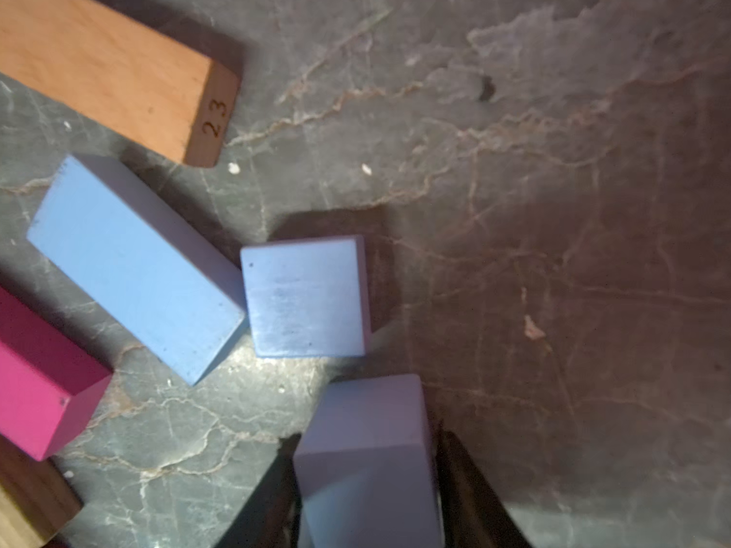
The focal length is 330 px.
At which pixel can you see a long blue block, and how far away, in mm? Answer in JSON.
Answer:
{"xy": [136, 267], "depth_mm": 87}

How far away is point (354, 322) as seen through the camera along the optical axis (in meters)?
0.082

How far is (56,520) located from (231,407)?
76 mm

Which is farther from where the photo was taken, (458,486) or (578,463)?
(578,463)

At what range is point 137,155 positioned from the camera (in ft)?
0.318

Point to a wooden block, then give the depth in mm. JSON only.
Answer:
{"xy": [75, 71], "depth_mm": 80}

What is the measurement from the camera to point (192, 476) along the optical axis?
0.116 metres

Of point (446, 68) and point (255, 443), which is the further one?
point (255, 443)

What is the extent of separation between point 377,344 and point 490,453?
47 millimetres

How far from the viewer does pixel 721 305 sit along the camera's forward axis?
8.4cm

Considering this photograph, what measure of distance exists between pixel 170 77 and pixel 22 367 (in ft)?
0.300

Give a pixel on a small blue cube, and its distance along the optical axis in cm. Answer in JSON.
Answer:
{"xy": [366, 469], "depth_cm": 7.2}

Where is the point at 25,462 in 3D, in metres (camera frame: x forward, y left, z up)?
(0.115, 0.119, -0.062)

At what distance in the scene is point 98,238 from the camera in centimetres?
8.6

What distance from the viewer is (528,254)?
0.088 meters

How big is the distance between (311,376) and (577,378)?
0.078 metres

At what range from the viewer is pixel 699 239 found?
0.082 metres

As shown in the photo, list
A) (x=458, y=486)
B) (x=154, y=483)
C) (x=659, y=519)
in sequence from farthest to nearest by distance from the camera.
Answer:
(x=154, y=483)
(x=659, y=519)
(x=458, y=486)

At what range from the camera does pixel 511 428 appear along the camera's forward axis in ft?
0.321

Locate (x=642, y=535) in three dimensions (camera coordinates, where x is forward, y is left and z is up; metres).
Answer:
(0.099, -0.084, -0.074)
